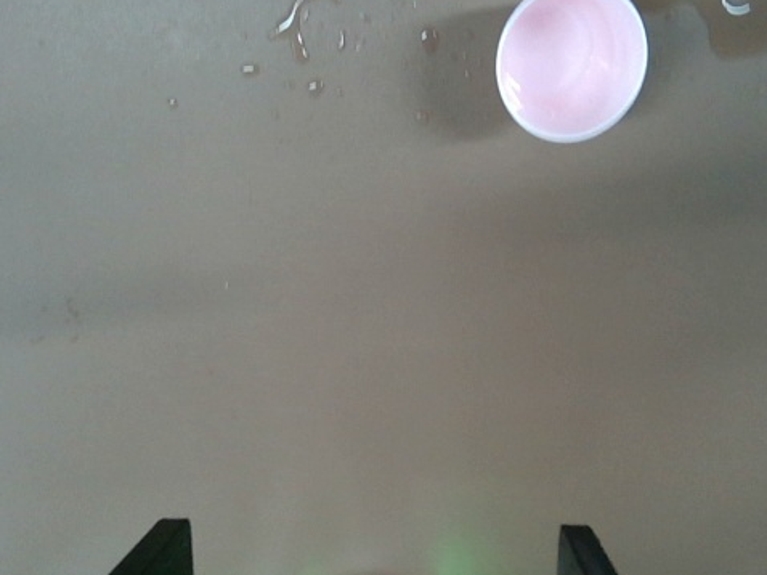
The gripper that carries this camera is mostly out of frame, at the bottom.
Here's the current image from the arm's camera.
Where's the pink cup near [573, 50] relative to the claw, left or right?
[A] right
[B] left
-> [A]
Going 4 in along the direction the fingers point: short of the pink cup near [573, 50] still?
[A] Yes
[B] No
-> [A]
